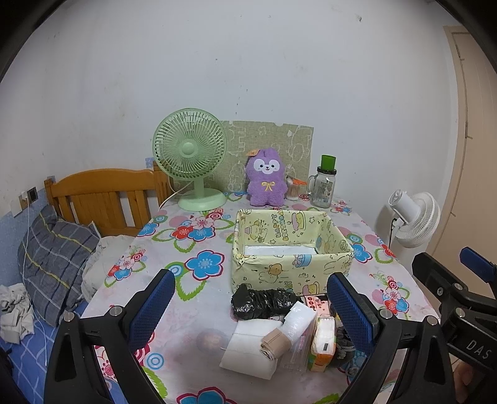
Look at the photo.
In cm, what is the displacement from the camera's optical center to the green fan? Use the axes x forward, y left, z up.
=> [46.3, 16.4, 19.8]
Determine the vector, in cm, from the camera's origin to the purple plush, with components along x forward, y left, z up.
=> [64.2, -4.9, 16.5]
